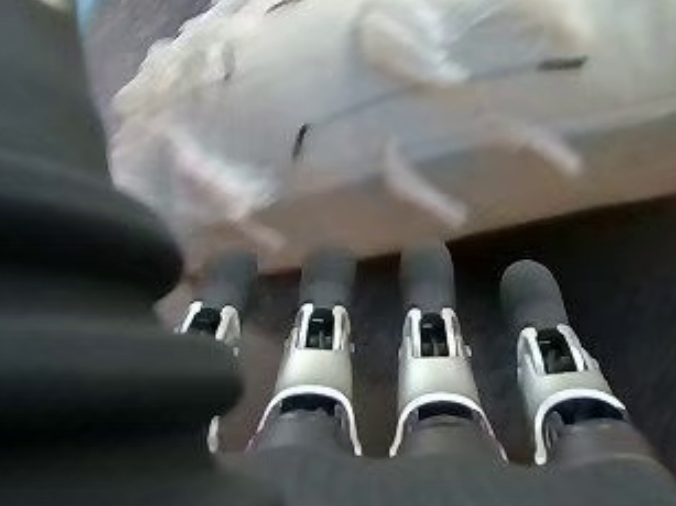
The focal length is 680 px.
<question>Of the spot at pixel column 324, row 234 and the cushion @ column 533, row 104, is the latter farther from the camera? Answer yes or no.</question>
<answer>No</answer>
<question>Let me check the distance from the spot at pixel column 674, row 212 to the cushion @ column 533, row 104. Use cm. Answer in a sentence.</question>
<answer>The spot at pixel column 674, row 212 and the cushion @ column 533, row 104 sit about 16.0 cm from each other.</answer>
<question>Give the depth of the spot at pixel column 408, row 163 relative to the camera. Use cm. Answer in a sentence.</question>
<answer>The spot at pixel column 408, row 163 is at a depth of 35.8 cm.</answer>
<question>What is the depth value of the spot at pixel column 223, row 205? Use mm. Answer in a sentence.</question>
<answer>From the lens, the spot at pixel column 223, row 205 is about 383 mm away.</answer>
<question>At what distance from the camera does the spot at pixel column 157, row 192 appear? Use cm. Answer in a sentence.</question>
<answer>Measured from the camera, the spot at pixel column 157, row 192 is 39.8 cm away.</answer>
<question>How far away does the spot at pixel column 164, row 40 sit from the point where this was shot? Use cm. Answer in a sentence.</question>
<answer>The spot at pixel column 164, row 40 lies at roughly 67.7 cm from the camera.</answer>
